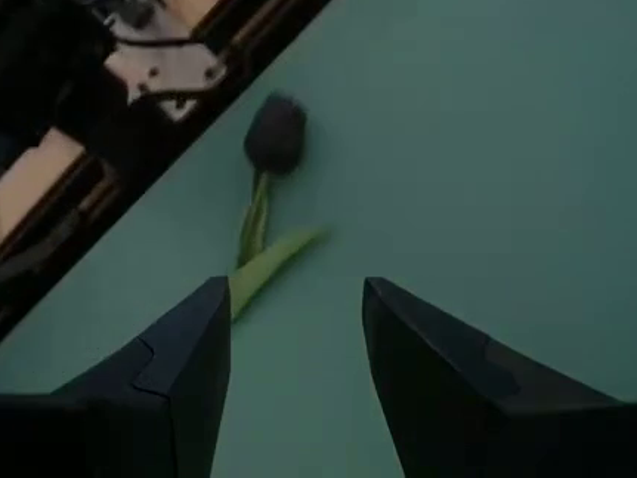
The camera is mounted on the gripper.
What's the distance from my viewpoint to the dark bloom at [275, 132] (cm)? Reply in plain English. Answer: The dark bloom at [275, 132] sits 27.4 cm from the camera.
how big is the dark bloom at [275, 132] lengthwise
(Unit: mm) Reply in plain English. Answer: Based on the photo, the length of the dark bloom at [275, 132] is estimated at 46 mm.
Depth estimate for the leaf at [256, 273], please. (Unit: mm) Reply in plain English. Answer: The leaf at [256, 273] has a depth from the camera of 259 mm.
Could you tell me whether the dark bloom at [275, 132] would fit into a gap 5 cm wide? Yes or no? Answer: yes
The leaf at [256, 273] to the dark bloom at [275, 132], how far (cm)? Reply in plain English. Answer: As the crow flies, the leaf at [256, 273] to the dark bloom at [275, 132] is 8.0 cm.
